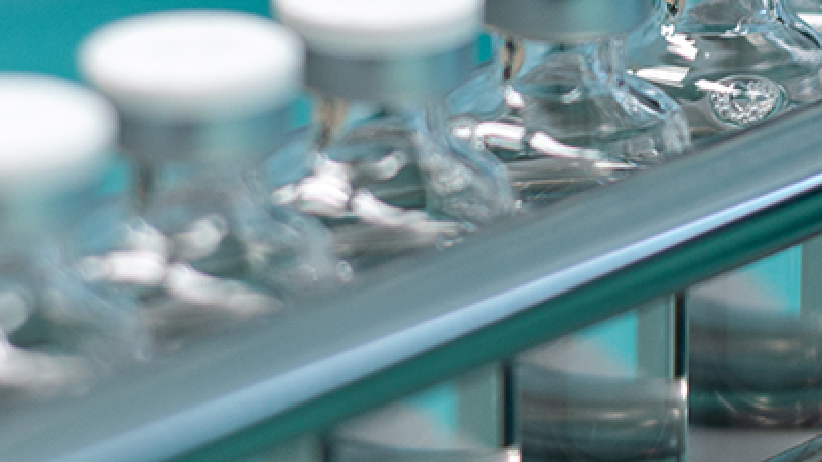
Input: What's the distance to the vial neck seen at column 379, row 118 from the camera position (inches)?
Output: around 14 inches
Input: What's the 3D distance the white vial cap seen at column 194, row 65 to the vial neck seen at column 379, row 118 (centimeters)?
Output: around 4 centimeters
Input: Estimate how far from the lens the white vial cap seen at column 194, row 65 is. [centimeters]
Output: around 31 centimeters
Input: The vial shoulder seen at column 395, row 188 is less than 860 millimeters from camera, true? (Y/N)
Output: Y
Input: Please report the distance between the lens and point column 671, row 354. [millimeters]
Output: around 364 millimeters
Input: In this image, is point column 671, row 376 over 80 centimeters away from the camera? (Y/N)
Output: N
